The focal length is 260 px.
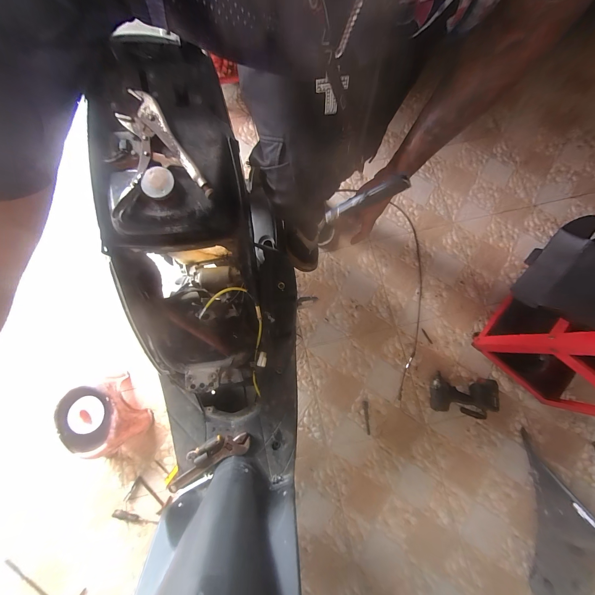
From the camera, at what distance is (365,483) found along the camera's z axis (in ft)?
3.325

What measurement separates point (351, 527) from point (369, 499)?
123mm

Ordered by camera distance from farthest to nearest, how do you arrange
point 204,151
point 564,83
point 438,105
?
point 564,83 → point 204,151 → point 438,105

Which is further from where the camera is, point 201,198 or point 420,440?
point 420,440

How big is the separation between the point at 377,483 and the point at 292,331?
2.481 ft

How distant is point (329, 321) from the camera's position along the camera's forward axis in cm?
112.6

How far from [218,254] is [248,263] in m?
0.226

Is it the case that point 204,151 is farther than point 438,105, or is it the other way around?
point 204,151

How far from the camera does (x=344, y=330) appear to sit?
3.670 feet

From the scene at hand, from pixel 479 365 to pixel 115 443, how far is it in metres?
1.459

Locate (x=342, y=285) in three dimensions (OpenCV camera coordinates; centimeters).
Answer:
(20.1, -5.6, 115.7)

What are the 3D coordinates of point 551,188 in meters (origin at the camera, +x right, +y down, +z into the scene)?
(1.224, -0.524, 1.246)

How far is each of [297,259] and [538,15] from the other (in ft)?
2.270

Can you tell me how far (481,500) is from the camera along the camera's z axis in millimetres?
993

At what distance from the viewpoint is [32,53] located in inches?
5.46

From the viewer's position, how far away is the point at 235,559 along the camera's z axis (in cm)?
54.6

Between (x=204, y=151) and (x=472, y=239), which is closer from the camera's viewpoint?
(x=204, y=151)

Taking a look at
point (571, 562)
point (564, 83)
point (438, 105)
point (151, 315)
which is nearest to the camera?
point (438, 105)

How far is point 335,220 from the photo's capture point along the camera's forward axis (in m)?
1.224

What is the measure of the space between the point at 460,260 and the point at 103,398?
5.188ft

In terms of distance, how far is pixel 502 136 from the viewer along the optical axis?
1.316 meters

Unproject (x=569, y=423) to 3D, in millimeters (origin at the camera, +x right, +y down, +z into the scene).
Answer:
(1095, 506, 1037)

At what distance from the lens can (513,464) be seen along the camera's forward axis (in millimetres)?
1006
